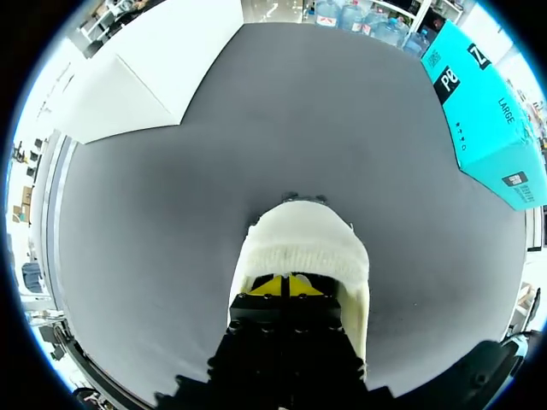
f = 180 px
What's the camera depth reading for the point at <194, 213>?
I'd say 16.8cm.

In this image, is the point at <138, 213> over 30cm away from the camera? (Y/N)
N

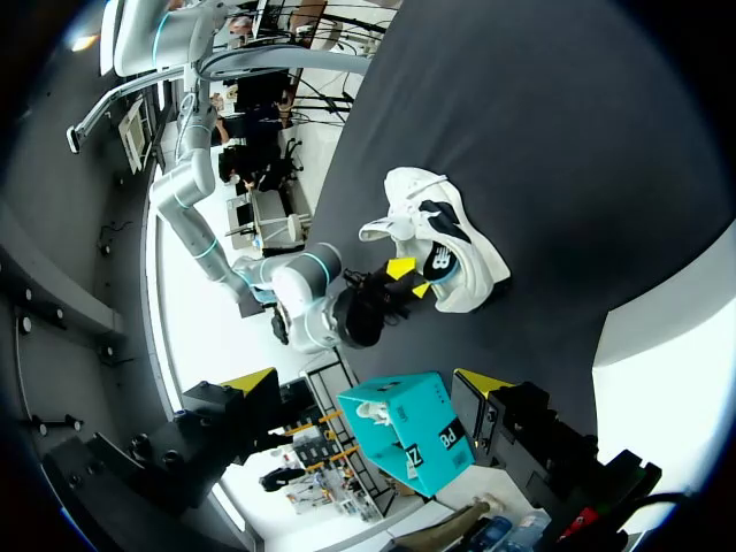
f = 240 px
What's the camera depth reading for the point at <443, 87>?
I'd say 29.9cm.

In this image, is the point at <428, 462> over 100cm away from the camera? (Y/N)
N

